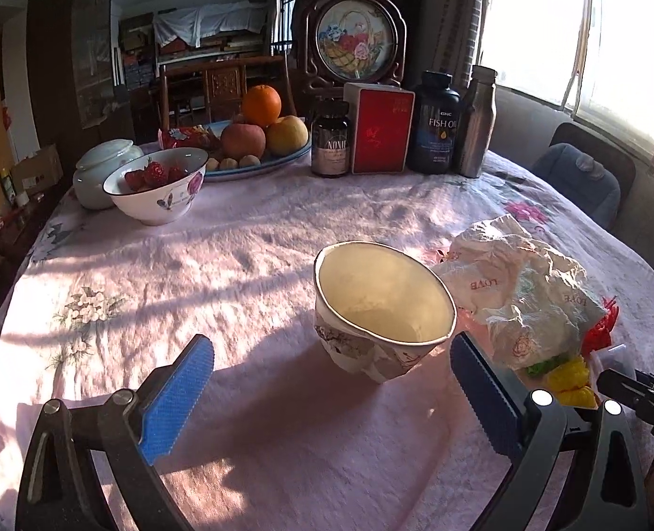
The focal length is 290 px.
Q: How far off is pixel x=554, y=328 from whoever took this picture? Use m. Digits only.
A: 0.16
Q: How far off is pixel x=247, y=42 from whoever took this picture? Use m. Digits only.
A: 3.64
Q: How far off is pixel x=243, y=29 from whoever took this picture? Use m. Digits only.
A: 3.49
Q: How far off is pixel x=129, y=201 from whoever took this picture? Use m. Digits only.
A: 0.28
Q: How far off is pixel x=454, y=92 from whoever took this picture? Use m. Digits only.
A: 0.39
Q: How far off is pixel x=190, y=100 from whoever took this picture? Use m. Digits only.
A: 3.12
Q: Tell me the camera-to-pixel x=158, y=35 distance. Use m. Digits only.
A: 2.95
